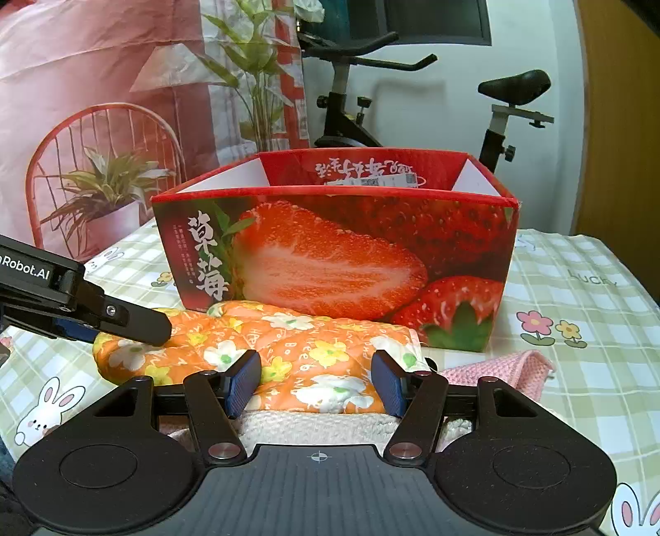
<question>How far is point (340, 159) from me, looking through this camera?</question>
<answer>399 mm</answer>
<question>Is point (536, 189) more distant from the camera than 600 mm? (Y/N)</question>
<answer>Y</answer>
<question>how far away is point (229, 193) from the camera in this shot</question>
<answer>225 mm</answer>
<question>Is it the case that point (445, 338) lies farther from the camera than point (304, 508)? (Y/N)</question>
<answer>Y</answer>
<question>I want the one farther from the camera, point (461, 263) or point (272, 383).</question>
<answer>point (461, 263)</answer>
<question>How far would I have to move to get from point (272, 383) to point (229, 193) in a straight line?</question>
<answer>154 mm</answer>
